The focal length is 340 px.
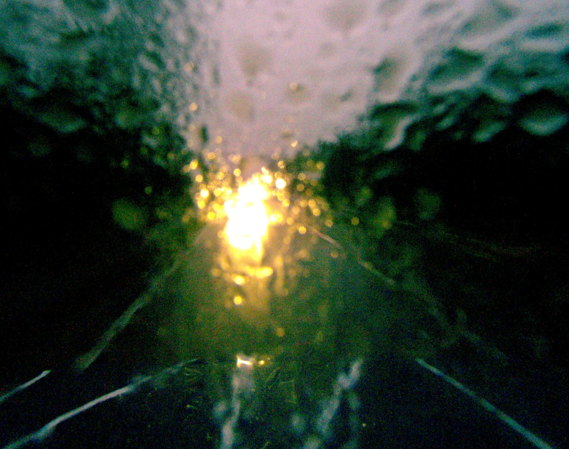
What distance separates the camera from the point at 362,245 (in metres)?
9.25

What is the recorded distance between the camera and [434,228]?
1233cm

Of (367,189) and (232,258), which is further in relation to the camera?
(367,189)

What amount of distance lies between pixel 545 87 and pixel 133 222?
2707 centimetres

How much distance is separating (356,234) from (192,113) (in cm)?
1136

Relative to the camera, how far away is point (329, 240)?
10.2 metres

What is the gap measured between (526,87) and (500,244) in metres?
18.6

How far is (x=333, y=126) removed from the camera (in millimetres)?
51707

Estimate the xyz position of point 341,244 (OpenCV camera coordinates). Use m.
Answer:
(1.49, 0.53, 9.29)

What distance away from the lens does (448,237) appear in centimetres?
1029

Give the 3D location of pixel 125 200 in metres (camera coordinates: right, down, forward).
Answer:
(-9.87, -1.47, 20.02)

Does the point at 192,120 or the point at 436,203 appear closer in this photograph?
the point at 192,120

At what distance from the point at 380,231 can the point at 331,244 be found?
10.0 feet

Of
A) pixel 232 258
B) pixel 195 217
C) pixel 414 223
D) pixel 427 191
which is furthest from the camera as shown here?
pixel 427 191

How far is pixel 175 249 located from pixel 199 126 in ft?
34.9

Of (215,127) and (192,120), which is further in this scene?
(215,127)

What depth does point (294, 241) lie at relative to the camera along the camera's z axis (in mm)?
9742

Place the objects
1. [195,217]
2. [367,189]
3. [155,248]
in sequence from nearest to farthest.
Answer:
1. [155,248]
2. [195,217]
3. [367,189]

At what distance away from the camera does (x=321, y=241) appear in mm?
10098

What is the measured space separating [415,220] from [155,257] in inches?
443

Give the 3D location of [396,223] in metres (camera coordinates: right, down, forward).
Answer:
(4.31, -0.10, 13.78)

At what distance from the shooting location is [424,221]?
49.0ft

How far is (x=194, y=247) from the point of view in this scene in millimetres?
9373
